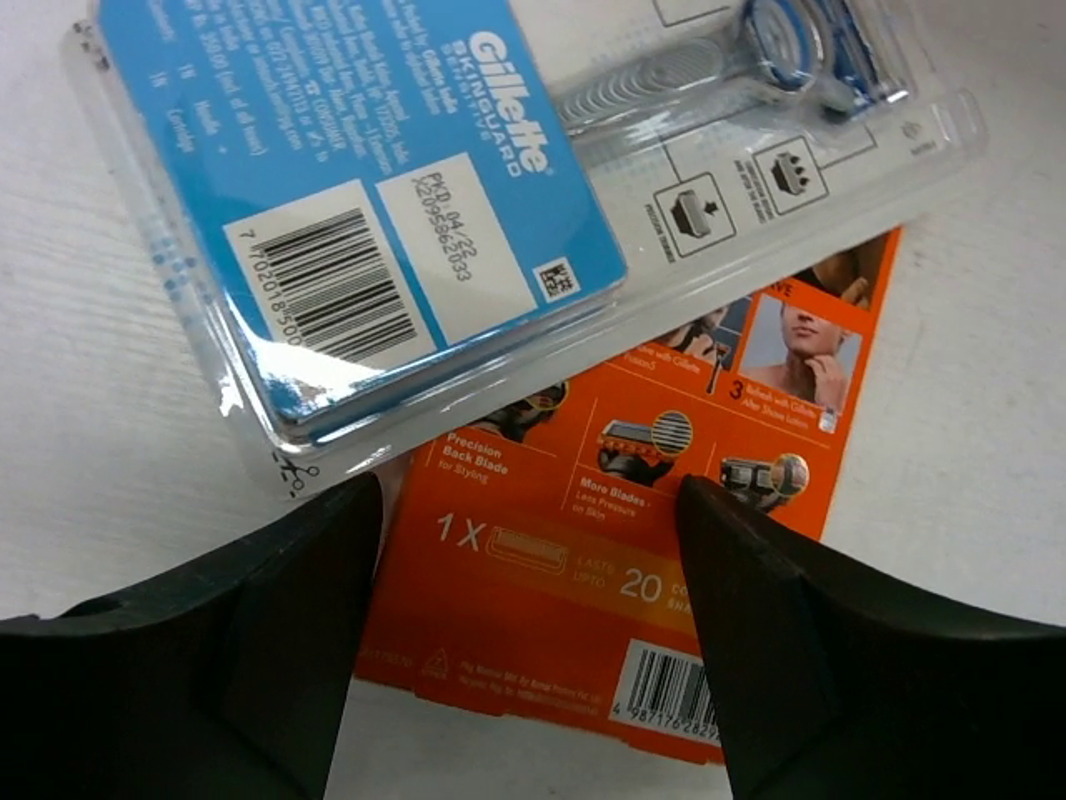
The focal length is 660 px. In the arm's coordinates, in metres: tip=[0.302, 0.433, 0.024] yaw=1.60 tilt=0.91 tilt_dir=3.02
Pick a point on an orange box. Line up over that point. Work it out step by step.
Orange box: at (530, 599)
Going straight down, the gripper lands at: (516, 480)
Gap right in the picture ≈ 0.001 m
Gap up in the picture ≈ -0.023 m
Picture right, in the arm's axes = (cos(yaw), sin(yaw)) = (cos(1.60), sin(1.60)) = (-0.029, 1.000)
Picture up, in the arm's axes = (-sin(yaw), cos(yaw)) = (-1.000, -0.029)
Move = gap right × picture right + gap up × picture up = 0.001 × (-0.029, 1.000) + (-0.023) × (-1.000, -0.029) = (0.023, 0.002) m
Goal = tip + move = (0.302, 0.433) + (0.023, 0.002) = (0.325, 0.435) m
Distance to move = √(0.023² + 0.002²) = 0.023 m
Lined up to begin with (within 0.02 m)? 0.023 ≥ 0.02, so no
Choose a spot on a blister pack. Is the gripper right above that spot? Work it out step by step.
Blister pack: at (412, 209)
Going straight down, the gripper lands at: (516, 480)
Gap right in the picture ≈ -0.025 m
Gap up in the picture ≈ 0.051 m
Picture right, in the arm's axes = (cos(yaw), sin(yaw)) = (cos(1.60), sin(1.60)) = (-0.029, 1.000)
Picture up, in the arm's axes = (-sin(yaw), cos(yaw)) = (-1.000, -0.029)
Move = gap right × picture right + gap up × picture up = -0.025 × (-0.029, 1.000) + 0.051 × (-1.000, -0.029) = (-0.050, -0.026) m
Goal = tip + move = (0.302, 0.433) + (-0.050, -0.026) = (0.252, 0.407) m
Distance to move = √((-0.050)² + (-0.026)²) = 0.056 m
Lined up (within 0.02 m)? 0.056 ≥ 0.02, so no
